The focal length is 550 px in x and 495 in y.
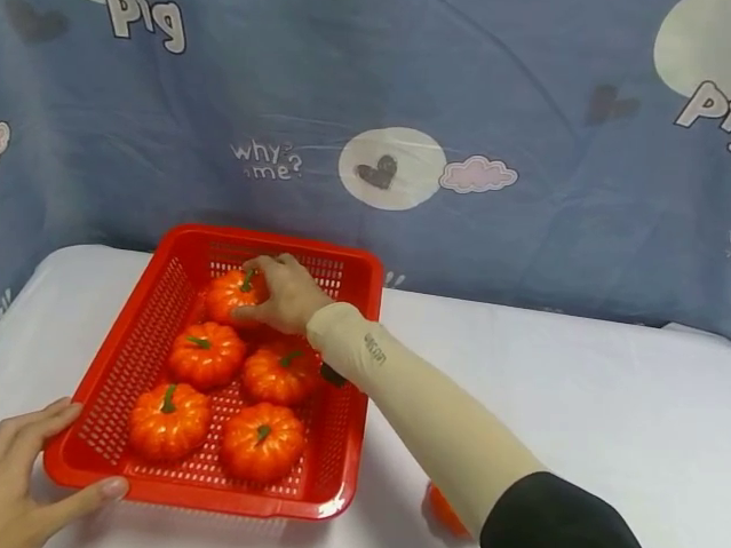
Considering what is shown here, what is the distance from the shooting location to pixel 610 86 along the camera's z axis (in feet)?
1.866

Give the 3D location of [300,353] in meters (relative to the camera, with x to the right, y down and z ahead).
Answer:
(-0.072, 0.098, 0.619)

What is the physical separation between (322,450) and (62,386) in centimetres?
30.4

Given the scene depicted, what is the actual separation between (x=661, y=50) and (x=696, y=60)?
0.115 ft

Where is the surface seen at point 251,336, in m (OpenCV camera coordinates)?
(-0.133, 0.080, 0.648)

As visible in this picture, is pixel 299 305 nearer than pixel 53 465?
No

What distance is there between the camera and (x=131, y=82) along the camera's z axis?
0.613 m

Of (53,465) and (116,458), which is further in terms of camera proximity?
(116,458)

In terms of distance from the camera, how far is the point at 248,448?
541 mm

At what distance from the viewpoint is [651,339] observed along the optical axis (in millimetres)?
777

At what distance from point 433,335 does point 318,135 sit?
36.9cm

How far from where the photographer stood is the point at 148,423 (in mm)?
544

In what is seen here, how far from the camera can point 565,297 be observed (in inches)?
32.54

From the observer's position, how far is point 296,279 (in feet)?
1.930

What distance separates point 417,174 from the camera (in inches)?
25.55

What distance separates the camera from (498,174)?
2.147 ft

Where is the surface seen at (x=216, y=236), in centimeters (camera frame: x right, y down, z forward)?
(-18.0, -5.1, 66.7)

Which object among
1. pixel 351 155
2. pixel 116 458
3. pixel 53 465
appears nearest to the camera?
pixel 53 465

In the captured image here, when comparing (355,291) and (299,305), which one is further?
(355,291)

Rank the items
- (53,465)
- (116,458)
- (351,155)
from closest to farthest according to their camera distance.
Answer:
(53,465) → (116,458) → (351,155)

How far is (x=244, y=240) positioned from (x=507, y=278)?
1.247 feet

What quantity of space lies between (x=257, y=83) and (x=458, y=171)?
0.252 m

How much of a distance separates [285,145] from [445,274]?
12.36 inches
